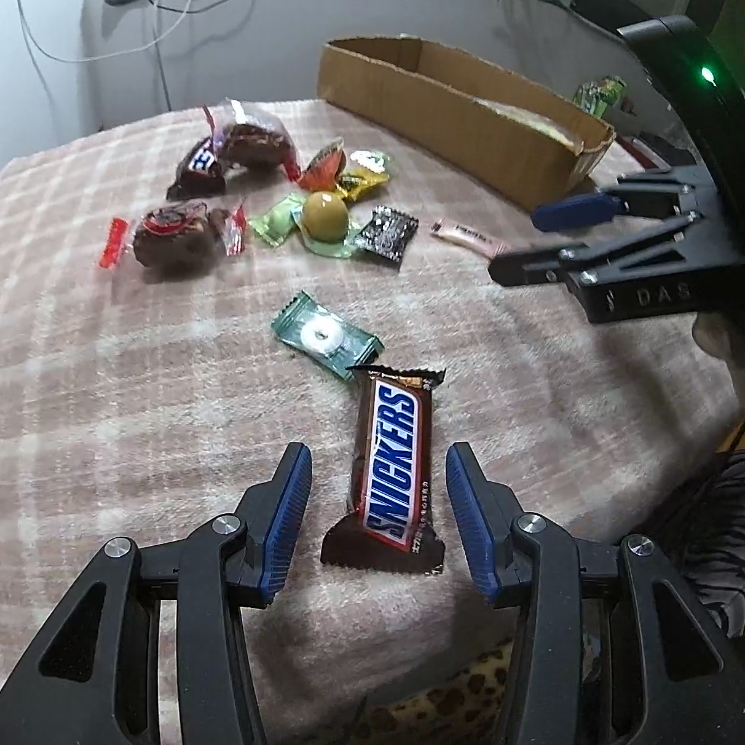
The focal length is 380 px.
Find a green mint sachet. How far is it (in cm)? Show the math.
Position in the image: (325, 337)
Edge pixels: (312, 360), (340, 316)
Size in the image = sqrt((340 - 312)**2 + (360 - 316)**2) = 52 px
True size ~ 2.3 cm
Distance = focal length * true size / size in the image = 380 * 2.3 / 52 = 16.8 cm
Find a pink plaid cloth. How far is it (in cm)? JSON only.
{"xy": [79, 407], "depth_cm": 12.3}
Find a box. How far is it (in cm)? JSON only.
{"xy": [448, 106], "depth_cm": 22.6}
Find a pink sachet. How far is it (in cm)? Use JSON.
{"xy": [466, 236], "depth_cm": 21.4}
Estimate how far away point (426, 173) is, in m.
0.254
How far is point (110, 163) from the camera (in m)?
0.216
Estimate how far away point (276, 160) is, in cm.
21.4
